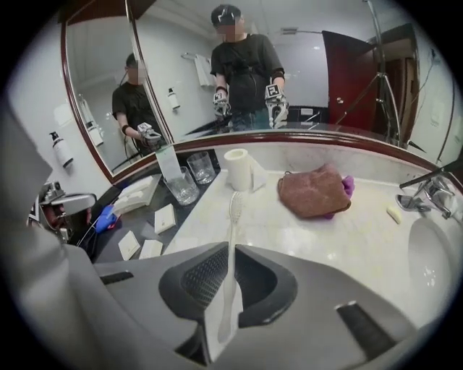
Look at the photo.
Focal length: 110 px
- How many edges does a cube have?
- 12 edges
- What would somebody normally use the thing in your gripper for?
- It is normally used for brushing teeth.
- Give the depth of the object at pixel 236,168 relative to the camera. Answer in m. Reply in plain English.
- About 0.272 metres from the camera.
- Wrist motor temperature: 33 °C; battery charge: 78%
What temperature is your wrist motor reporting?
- 33 °C
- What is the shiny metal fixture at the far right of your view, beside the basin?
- A faucet.
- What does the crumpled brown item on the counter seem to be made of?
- It seems to be made of soft fabric.
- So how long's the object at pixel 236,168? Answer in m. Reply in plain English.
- My estimate is 0.117 metres.
